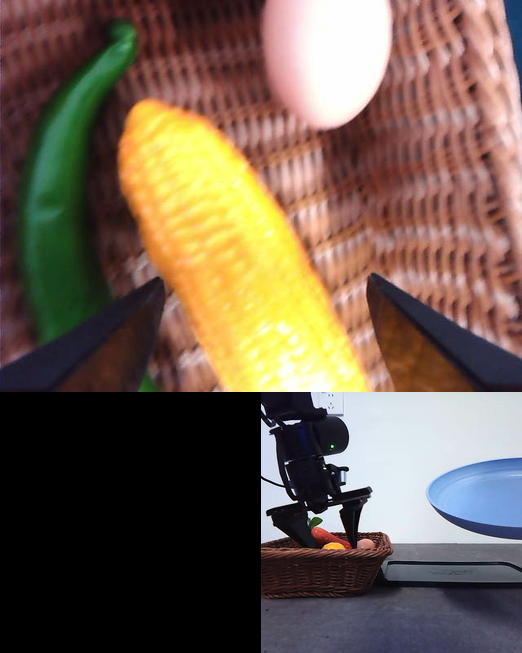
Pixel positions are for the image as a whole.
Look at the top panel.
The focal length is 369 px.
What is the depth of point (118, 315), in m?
0.095
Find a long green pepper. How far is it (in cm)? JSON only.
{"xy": [57, 205], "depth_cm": 11.7}
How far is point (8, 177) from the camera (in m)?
0.134
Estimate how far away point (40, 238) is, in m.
0.116
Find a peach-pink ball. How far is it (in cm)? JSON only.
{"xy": [326, 57], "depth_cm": 12.1}
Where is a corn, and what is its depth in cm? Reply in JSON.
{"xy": [237, 270], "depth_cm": 11.2}
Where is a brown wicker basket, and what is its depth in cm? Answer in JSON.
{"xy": [424, 213], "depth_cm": 14.4}
